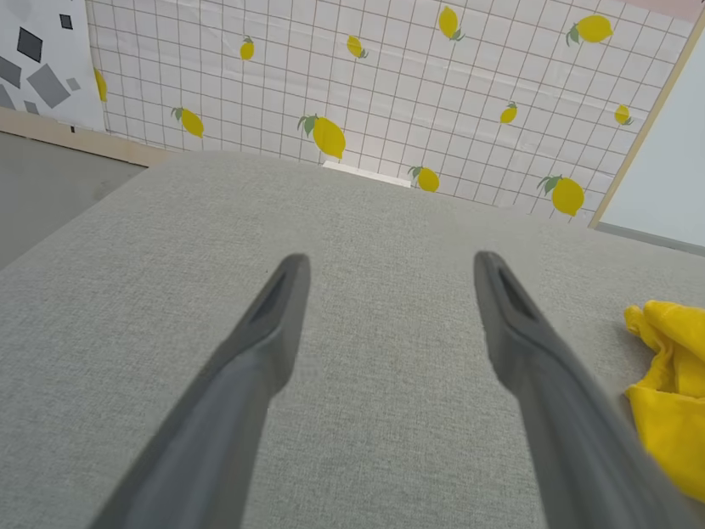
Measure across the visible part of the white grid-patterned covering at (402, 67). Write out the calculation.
True size ≈ 121.0 cm
Endpoints: (89, 10), (646, 113)
Size in the image = √((646 − 89)² + (113 − 10)²) = 566 px
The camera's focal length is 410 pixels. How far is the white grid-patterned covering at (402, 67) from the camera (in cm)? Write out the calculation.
Depth = focal length × true size ÷ size in the image = 410 × 121.0 ÷ 566 = 87.7 cm
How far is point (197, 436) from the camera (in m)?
0.061
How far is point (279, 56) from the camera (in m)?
0.882
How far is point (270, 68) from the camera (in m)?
0.897
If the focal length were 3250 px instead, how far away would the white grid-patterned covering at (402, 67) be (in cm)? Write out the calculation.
Depth = focal length × true size ÷ size in the image = 3250 × 121.0 ÷ 566 = 694.8 cm
